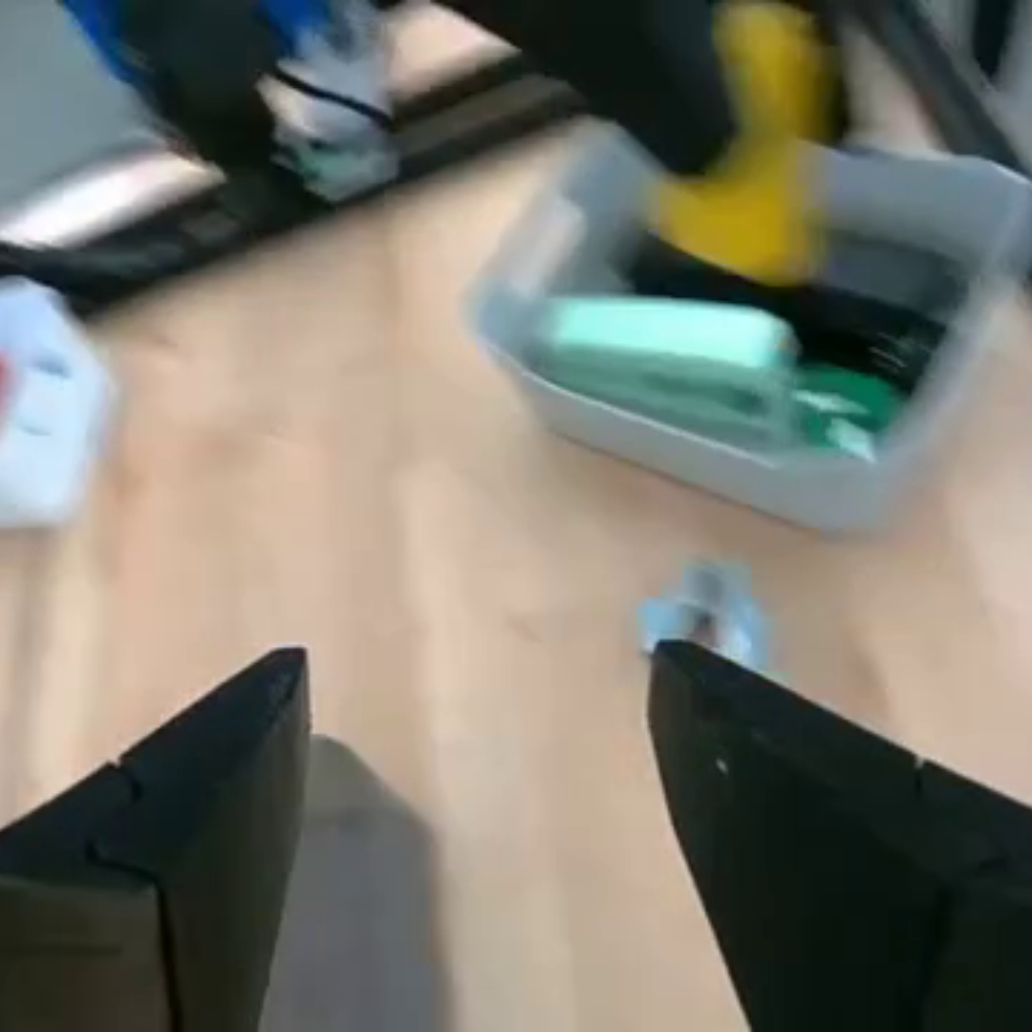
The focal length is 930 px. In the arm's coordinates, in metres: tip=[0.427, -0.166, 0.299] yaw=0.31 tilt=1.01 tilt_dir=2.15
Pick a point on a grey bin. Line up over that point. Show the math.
Grey bin: pixel (953, 204)
Going straight down, the gripper lands at: (732, 996)
Error right in the picture ≈ 0.144 m
Error up in the picture ≈ 0.259 m
Picture right, in the arm's axes = (cos(yaw), sin(yaw)) = (cos(0.31), sin(0.31)) = (0.952, 0.305)
Picture up, in the arm's axes = (-sin(yaw), cos(yaw)) = (-0.305, 0.952)
Move = error right × picture right + error up × picture up = 0.144 × (0.952, 0.305) + 0.259 × (-0.305, 0.952) = (0.058, 0.290) m
New position = tip + move = (0.427, -0.166) + (0.058, 0.290) = (0.485, 0.124) m
Distance to move = √(0.058² + 0.290²) = 0.296 m
Lined up already (within 0.02 m)? 0.296 ≥ 0.02, so no
